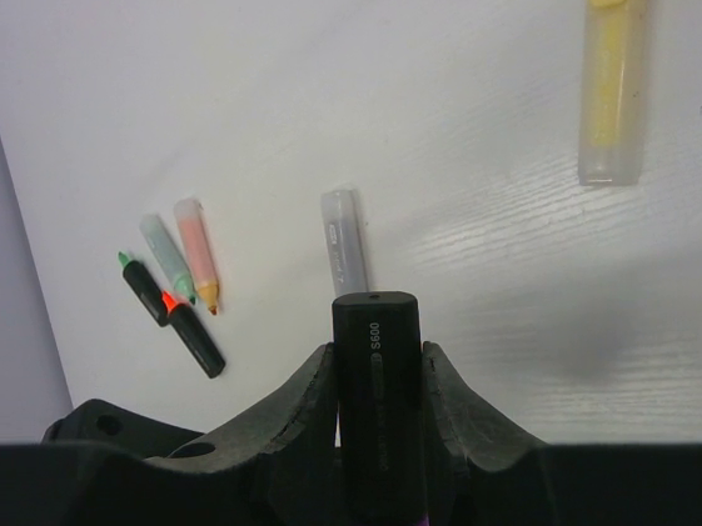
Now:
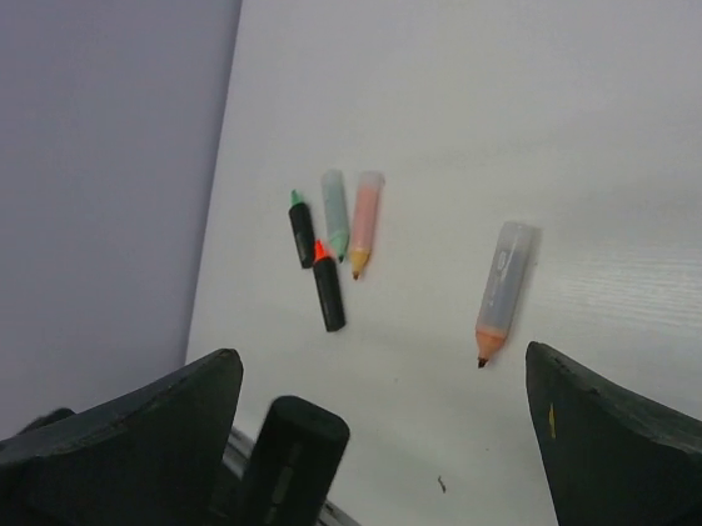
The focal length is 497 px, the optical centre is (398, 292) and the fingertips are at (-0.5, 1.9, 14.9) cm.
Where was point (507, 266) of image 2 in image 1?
[341, 237]
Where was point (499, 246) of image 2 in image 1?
[326, 221]
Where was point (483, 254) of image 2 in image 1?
[317, 235]
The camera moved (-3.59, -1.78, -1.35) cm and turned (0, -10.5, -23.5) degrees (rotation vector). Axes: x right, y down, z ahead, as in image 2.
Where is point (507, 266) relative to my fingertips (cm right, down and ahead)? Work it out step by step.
In image 1: (341, 237)
Lens distortion: small
With the camera's turn undone = (341, 237) rotated by (0, 10.5, 23.5) degrees = (457, 237)
Parallax in x = 457 - 507 = -50 px
Pixels from centre = 457 - 398 = 59 px
Depth = (focal length · move right - pixels from centre · move ahead) / parallax = (497 · (-3.59) - 59 · (-1.35)) / (-50) = (-1784.23 - (-79.65)) / (-50) = -1704.58 / (-50) = 34.1 cm
Right of the camera = (x - centre x) · depth / focal length = (507 - 398) · 34.1 / 497 = 7.5 cm
Down from the camera = (y - centre y) · depth / focal length = (266 - 292) · 34.1 / 497 = -1.8 cm
Offset = (right, down, depth) - fingertips = (7.5, -1.8, 34.1) - (-0.5, 1.9, 14.9) = (8.0, -3.7, 19.2) cm
Between the fingers? no
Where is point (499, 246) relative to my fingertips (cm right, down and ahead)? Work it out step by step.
In image 1: (326, 221)
Lens distortion: small
With the camera's turn undone = (326, 221) rotated by (0, 10.5, 23.5) degrees = (449, 217)
Parallax in x = 449 - 499 = -50 px
Pixels from centre = 449 - 398 = 51 px
Depth = (focal length · move right - pixels from centre · move ahead) / parallax = (497 · (-3.59) - 51 · (-1.35)) / (-50) = (-1784.23 - (-68.85)) / (-50) = -1715.38 / (-50) = 34.3 cm
Right of the camera = (x - centre x) · depth / focal length = (499 - 398) · 34.3 / 497 = 7.0 cm
Down from the camera = (y - centre y) · depth / focal length = (246 - 292) · 34.3 / 497 = -3.2 cm
Offset = (right, down, depth) - fingertips = (7.0, -3.2, 34.3) - (-0.5, 1.9, 14.9) = (7.5, -5.1, 19.4) cm
Between the fingers? no
